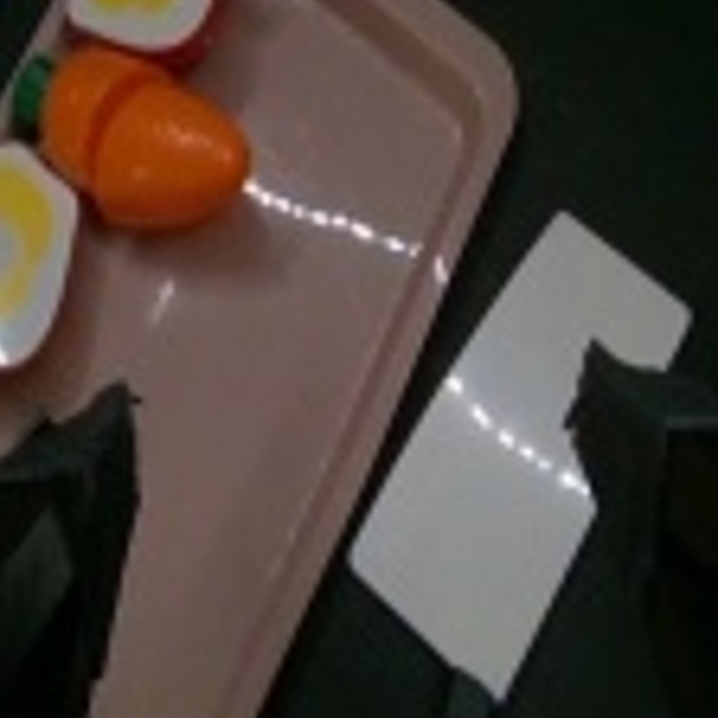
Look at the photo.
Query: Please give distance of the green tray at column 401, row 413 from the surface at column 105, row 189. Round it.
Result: Can't see any green tray.
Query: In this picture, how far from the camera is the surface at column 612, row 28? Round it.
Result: 32 cm.
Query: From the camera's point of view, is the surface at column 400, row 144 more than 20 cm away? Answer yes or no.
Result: Yes.
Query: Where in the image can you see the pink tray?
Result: column 355, row 189
